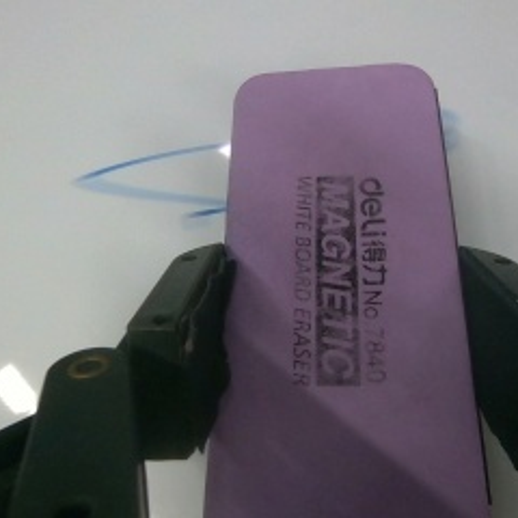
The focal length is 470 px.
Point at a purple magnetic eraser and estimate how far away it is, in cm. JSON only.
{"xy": [346, 439], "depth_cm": 7.8}
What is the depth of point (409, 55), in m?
0.154
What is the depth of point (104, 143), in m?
0.154
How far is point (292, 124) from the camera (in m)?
0.097
